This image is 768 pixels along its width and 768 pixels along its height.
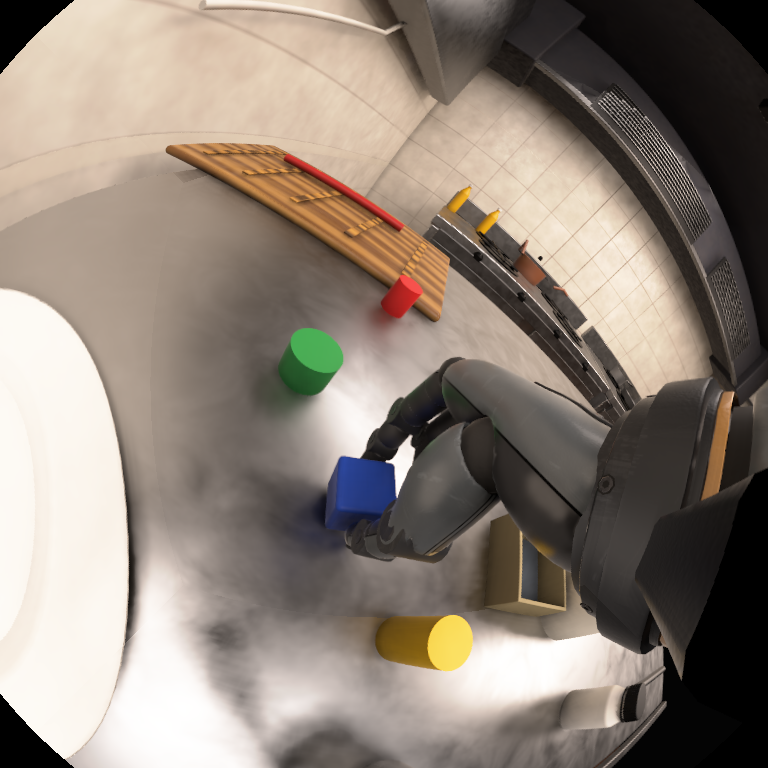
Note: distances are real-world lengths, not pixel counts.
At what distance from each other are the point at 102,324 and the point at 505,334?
0.703 meters

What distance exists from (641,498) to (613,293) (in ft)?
10.962

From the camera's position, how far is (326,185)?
551mm

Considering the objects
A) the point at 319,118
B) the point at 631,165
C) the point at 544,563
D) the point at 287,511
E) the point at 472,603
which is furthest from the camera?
the point at 631,165

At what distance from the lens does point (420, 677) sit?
0.423 ft

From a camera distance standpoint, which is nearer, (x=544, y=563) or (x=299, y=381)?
(x=299, y=381)

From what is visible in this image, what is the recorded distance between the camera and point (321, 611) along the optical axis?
5.31 inches

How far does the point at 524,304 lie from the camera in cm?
147.6

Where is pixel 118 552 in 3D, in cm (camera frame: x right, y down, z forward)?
(-12.1, 7.7, 8.1)

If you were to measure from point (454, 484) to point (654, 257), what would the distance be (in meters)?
3.486

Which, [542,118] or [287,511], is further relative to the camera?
[542,118]

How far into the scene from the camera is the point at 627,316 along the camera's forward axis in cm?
236.2

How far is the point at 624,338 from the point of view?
2510 millimetres

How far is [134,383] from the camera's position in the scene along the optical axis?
0.145m

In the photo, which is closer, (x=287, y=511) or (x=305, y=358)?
(x=287, y=511)

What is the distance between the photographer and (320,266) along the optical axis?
35.4 centimetres

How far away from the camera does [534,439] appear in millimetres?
64

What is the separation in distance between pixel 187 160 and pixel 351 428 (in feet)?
1.739

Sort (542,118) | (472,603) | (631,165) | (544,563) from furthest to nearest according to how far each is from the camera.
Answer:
1. (542,118)
2. (631,165)
3. (544,563)
4. (472,603)

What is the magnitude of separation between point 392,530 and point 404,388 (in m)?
0.211

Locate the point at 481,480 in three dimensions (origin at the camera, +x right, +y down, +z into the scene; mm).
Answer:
(28, 28, 80)

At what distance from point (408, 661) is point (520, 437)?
0.149 m

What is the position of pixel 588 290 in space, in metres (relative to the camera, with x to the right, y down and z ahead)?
(2.031, -0.929, 2.367)
